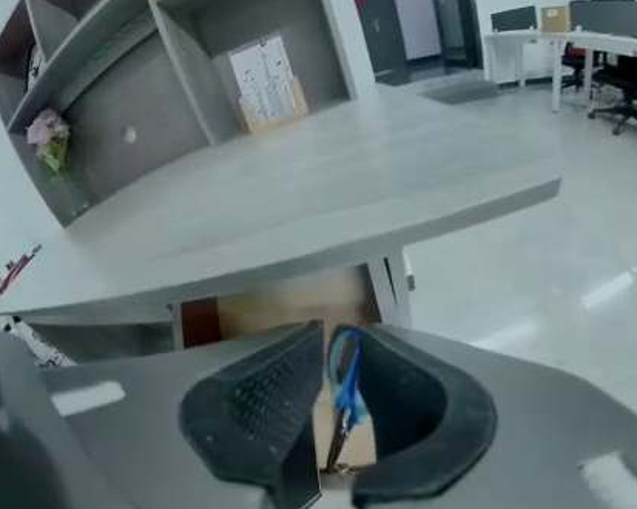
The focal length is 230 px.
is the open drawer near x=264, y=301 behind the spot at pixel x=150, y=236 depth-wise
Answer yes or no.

Yes.

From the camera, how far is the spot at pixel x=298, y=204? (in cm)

12.5

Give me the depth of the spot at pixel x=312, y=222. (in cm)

10.8

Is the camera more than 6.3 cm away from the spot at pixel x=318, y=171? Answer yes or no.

Yes.

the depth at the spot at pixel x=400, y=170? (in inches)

4.5

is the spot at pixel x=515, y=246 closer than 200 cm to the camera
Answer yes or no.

Yes.

